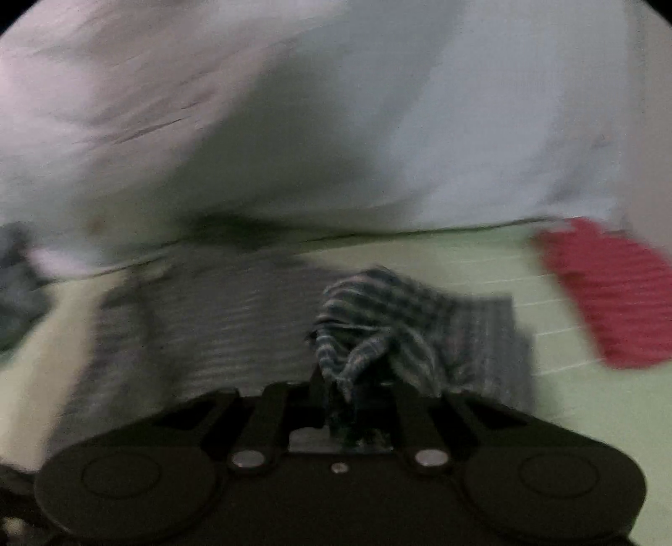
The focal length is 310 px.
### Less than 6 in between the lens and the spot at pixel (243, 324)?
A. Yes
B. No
B

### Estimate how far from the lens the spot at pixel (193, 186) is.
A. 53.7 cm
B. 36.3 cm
B

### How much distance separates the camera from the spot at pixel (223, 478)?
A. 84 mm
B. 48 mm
B

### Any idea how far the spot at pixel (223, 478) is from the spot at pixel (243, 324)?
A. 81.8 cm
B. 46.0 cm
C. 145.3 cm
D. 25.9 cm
D

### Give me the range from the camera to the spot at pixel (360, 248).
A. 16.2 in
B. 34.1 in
A

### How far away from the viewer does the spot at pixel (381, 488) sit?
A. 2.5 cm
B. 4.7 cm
B

